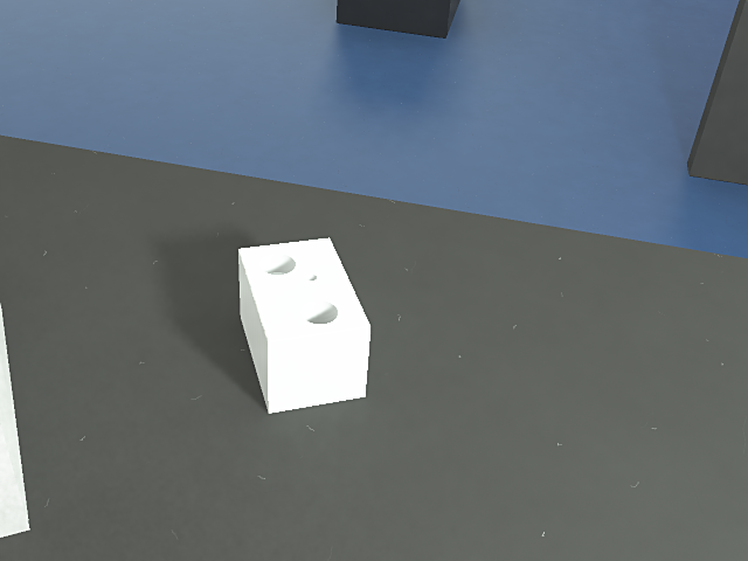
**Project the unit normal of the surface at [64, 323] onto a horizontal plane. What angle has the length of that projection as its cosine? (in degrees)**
Roughly 90 deg

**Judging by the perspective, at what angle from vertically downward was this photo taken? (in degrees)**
Roughly 53 deg

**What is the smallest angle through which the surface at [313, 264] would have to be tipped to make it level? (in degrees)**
Roughly 0 deg

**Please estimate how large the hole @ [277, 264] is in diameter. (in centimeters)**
Roughly 2 cm

